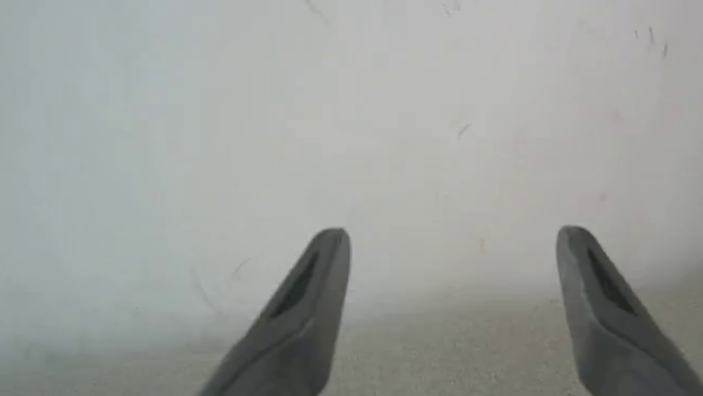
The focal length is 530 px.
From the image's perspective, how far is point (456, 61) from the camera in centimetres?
41.7

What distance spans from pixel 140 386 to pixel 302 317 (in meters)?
0.348

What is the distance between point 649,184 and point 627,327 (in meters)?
0.490

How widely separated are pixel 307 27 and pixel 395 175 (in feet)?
0.482

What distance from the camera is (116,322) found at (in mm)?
552

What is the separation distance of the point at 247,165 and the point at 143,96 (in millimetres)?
91

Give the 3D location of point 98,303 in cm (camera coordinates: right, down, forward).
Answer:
(-22.3, 9.4, 54.0)

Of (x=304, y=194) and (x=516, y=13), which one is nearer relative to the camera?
(x=516, y=13)

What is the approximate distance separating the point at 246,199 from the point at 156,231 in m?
0.082

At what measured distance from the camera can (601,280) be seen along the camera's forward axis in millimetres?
85

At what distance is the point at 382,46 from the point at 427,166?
0.381 feet

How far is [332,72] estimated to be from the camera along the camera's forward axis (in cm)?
42.2

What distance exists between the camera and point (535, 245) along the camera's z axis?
1.714 feet

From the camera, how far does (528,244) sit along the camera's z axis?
521 millimetres

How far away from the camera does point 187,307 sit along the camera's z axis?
1.792ft

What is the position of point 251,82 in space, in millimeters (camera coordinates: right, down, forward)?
(-74, -89, 425)

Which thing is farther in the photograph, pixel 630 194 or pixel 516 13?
pixel 630 194

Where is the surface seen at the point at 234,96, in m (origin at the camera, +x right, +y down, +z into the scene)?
(-0.088, -0.079, 0.432)

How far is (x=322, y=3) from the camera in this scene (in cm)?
39.3

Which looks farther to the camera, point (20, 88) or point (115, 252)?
point (115, 252)

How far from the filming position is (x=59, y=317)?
0.547 meters
